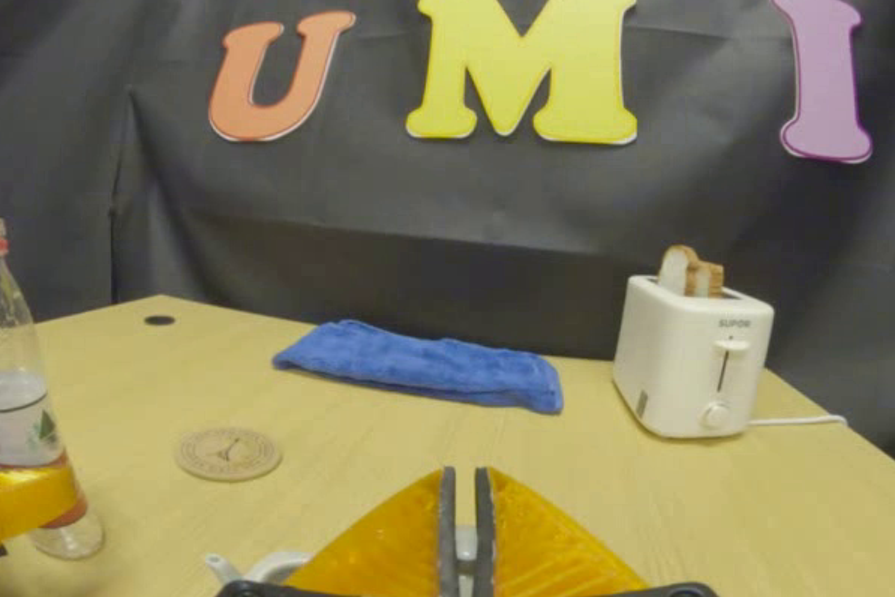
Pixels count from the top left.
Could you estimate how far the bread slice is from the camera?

It's roughly 53.2 cm from the lens.

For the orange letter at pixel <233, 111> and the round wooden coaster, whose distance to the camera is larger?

It would be the orange letter.

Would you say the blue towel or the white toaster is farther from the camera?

It's the blue towel.

